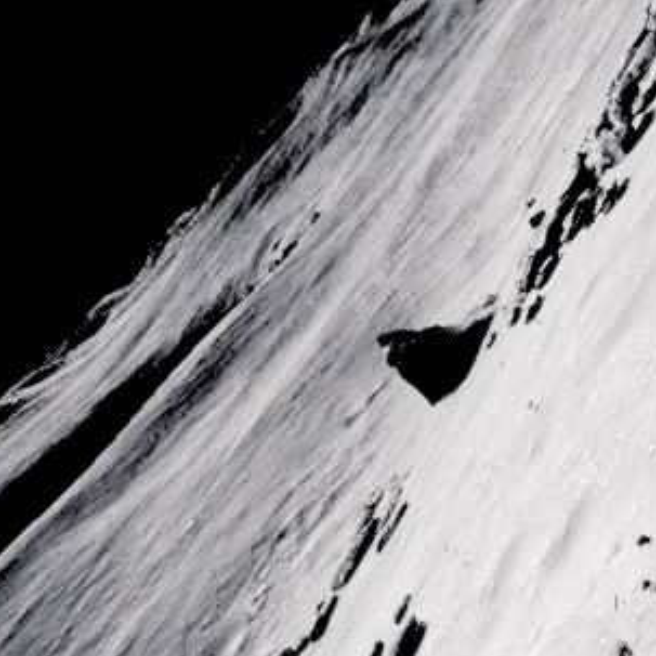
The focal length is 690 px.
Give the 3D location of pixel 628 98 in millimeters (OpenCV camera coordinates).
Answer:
(5795, -4388, 12674)

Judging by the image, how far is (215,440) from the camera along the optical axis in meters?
44.6

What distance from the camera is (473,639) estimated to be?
486cm

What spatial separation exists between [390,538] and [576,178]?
7607 millimetres

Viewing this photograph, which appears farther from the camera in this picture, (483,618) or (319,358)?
(319,358)

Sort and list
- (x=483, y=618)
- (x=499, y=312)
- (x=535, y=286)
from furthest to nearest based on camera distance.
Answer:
(x=499, y=312)
(x=535, y=286)
(x=483, y=618)

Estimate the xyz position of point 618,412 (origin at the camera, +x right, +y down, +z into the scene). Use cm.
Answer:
(196, 57, 442)

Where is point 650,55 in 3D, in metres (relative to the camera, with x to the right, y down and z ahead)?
(6.42, -5.40, 13.07)

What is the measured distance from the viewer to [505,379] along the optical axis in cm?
1016

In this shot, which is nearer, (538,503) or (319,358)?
(538,503)

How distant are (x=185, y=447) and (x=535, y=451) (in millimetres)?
49135

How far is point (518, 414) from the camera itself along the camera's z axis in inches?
306

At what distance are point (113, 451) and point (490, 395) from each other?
6626cm

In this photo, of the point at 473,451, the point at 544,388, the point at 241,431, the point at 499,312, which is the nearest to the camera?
the point at 544,388

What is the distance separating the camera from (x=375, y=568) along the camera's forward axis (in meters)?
12.7

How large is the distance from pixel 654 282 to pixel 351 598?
9.96 m

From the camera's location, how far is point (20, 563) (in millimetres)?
59867

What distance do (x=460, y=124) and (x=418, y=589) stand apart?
157ft

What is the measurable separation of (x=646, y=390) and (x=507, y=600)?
1702 millimetres

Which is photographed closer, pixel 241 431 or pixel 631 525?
pixel 631 525

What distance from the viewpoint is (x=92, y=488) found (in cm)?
6521

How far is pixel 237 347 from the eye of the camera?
67468 millimetres

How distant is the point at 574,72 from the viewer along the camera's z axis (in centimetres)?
3066
